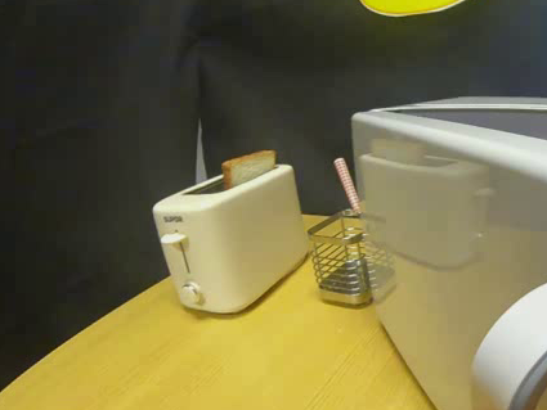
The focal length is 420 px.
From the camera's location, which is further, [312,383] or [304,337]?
[304,337]

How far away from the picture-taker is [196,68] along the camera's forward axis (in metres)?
1.020

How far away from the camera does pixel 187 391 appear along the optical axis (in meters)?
0.400

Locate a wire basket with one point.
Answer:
[348, 257]

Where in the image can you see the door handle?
[528, 357]

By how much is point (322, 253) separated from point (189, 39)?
0.772 m

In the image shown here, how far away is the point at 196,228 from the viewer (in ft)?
1.619

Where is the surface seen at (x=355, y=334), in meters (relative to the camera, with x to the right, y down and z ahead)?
(0.080, 0.155, 0.419)

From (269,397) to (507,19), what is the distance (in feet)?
2.231

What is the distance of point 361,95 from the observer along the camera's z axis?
2.507ft

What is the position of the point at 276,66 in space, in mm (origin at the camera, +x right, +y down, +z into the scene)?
(-24, -333, 878)

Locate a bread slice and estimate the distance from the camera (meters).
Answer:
[249,166], 0.570 meters

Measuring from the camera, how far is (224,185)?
0.563m

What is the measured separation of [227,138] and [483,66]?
0.609m

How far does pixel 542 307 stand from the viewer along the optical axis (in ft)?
0.283

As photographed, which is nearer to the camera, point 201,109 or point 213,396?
point 213,396

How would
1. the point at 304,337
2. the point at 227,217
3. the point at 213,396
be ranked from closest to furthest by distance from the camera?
the point at 213,396, the point at 304,337, the point at 227,217

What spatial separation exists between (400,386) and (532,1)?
65.2 cm

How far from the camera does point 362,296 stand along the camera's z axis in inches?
18.55

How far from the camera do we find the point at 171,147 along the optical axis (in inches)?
39.75
